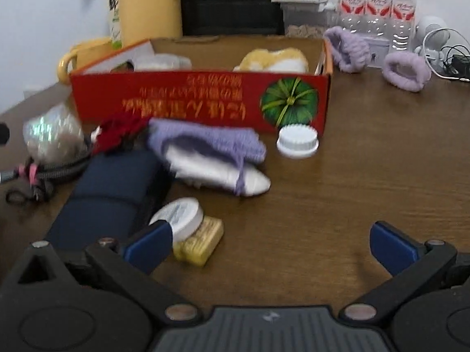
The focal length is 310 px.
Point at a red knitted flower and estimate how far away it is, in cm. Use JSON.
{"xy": [122, 127], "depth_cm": 22.1}
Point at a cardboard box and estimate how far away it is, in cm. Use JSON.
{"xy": [211, 94], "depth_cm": 31.0}
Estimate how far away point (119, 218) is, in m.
0.173
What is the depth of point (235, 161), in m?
0.229
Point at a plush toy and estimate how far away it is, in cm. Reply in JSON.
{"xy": [291, 59], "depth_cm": 40.9}
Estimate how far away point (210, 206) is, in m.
0.225
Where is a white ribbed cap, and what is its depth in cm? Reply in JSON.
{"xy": [297, 141], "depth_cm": 28.4}
